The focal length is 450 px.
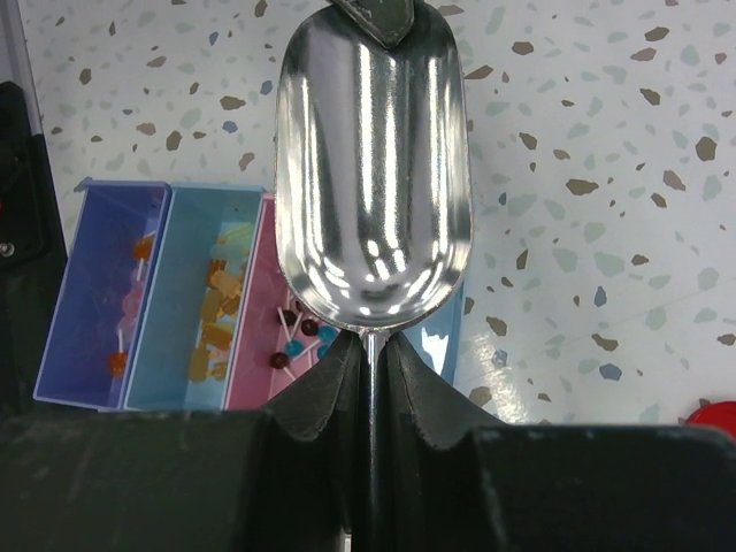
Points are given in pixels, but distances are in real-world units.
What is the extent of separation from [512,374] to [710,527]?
1.082 feet

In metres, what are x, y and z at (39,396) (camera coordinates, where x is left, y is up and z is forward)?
(0.240, -0.080, 0.318)

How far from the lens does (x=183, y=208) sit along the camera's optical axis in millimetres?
348

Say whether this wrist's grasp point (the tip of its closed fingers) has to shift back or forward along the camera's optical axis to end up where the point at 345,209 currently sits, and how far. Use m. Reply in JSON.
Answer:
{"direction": "back", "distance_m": 0.024}

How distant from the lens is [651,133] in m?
0.368

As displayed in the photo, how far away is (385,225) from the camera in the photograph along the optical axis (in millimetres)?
124

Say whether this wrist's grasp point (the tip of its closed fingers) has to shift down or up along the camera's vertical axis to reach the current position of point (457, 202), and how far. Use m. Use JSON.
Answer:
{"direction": "up", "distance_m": 0.040}

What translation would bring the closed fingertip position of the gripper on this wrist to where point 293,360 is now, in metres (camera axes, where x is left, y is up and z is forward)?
(0.065, -0.044, 0.211)

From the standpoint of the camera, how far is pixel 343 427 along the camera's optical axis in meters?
0.084

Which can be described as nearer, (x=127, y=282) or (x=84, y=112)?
(x=127, y=282)

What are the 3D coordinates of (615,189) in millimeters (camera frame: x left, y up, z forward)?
(-193, 76, 363)

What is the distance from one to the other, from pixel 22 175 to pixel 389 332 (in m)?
0.480

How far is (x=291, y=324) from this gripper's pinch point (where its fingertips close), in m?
0.227

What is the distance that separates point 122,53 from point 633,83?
49.3 cm

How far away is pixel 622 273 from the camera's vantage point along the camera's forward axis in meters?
0.349

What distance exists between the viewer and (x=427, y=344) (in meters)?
0.354

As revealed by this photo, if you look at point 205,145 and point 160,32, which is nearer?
point 205,145

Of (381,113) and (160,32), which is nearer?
(381,113)

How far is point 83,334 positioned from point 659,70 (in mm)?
519

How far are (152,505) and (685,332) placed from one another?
15.37 inches

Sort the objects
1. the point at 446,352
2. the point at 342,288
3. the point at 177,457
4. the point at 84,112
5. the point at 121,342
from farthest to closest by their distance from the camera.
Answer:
the point at 84,112 > the point at 121,342 > the point at 446,352 > the point at 342,288 > the point at 177,457

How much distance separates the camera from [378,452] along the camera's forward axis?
0.106 m

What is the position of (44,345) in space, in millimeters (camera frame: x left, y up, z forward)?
(298, -56, 401)

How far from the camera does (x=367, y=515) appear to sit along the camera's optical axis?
97mm

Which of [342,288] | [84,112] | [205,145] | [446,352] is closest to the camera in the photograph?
[342,288]

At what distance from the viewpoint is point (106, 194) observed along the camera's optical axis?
358 mm
